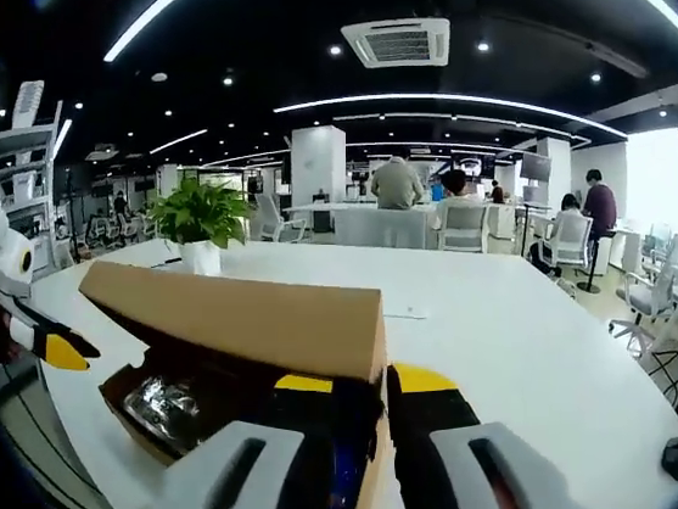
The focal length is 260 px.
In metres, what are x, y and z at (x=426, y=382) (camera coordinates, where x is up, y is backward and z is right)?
(-0.049, -0.085, 0.032)

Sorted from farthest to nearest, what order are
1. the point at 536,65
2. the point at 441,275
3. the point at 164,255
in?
the point at 536,65, the point at 164,255, the point at 441,275

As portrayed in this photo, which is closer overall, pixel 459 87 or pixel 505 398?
pixel 505 398

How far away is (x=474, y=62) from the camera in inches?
89.25

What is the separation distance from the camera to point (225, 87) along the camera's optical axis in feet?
9.921

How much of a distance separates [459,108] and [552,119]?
217.1cm

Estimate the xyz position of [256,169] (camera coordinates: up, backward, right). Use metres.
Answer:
(2.112, -5.994, -2.105)

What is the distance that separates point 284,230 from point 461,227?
1.957 metres

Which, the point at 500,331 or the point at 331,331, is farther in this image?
the point at 500,331

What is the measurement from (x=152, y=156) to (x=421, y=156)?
22.599 ft

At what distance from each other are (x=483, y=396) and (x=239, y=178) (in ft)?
22.329

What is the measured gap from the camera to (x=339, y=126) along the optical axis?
5.603 meters

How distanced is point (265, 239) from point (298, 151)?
330.2cm

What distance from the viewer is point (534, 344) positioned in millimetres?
360

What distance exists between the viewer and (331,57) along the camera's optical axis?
2.579 meters

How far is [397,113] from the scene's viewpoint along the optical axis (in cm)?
472.9

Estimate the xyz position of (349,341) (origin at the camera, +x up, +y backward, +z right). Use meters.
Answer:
(-0.034, -0.097, 0.004)

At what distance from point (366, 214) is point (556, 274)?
2693 millimetres

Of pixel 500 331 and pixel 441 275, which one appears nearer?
pixel 500 331

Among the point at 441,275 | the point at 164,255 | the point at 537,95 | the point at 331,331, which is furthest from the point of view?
the point at 537,95

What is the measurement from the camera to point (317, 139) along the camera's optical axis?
5.317 metres

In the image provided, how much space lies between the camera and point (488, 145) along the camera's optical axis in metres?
5.277

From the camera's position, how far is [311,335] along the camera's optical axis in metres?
0.101
